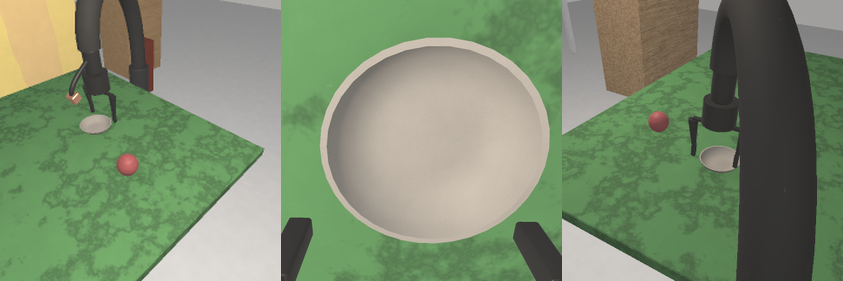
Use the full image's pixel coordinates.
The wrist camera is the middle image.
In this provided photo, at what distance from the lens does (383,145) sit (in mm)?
149

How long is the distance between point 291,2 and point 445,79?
7.5 centimetres

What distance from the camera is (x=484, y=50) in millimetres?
115

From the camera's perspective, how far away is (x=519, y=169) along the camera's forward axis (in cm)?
14.4

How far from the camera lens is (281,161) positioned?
0.504 feet

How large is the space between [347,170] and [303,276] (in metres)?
0.098

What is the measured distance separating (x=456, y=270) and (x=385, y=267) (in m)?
0.045

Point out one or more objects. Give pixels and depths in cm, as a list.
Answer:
- bowl [434,140]: 14.9 cm

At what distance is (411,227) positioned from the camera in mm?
153

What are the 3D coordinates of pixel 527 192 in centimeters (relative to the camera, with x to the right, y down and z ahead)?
(4.8, 2.4, 14.2)

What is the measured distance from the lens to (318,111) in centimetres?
14.4

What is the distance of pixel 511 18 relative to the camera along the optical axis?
0.132 metres

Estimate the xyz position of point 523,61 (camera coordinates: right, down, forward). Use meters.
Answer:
(0.045, -0.035, 0.140)

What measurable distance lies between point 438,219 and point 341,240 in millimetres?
65

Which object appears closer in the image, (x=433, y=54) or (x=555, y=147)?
(x=433, y=54)

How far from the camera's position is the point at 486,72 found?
128mm
